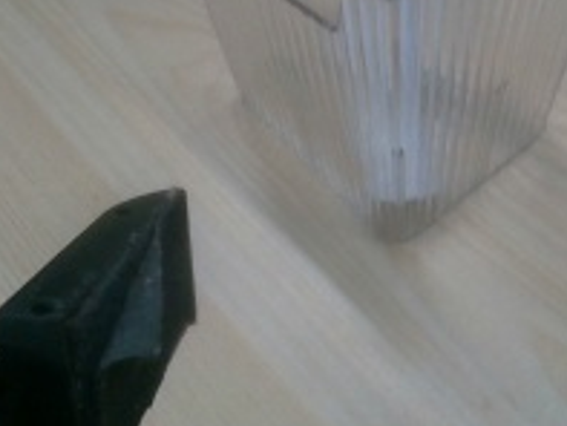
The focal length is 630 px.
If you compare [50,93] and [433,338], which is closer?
[433,338]

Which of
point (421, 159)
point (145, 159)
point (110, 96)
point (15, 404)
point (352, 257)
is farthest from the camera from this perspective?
point (110, 96)

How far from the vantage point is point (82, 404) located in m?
0.070

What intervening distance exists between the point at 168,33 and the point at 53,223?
0.341 ft

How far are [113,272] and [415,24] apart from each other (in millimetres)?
83

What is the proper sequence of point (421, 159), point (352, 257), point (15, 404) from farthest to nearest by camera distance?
point (352, 257) → point (421, 159) → point (15, 404)

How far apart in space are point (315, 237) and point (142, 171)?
2.93 inches

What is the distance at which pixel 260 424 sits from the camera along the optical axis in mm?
187

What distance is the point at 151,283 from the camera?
0.284ft

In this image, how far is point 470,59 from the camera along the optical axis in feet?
0.491

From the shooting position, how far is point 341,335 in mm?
198

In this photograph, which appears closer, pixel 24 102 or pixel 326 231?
pixel 326 231

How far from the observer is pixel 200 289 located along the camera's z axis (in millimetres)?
215

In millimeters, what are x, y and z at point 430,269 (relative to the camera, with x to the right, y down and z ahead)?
(49, 19, 205)

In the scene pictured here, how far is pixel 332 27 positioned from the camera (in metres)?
0.147

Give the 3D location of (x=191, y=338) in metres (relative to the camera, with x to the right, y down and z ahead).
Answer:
(-0.028, 0.039, 0.206)

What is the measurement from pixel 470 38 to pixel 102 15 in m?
0.212

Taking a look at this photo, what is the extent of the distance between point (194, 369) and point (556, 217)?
0.427ft

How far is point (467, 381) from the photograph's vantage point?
7.21 inches

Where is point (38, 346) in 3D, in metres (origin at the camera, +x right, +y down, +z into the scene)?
(-0.025, 0.014, 0.068)

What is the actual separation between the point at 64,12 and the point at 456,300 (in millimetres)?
231

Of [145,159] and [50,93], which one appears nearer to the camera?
[145,159]

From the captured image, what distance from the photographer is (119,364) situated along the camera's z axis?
7.8 centimetres
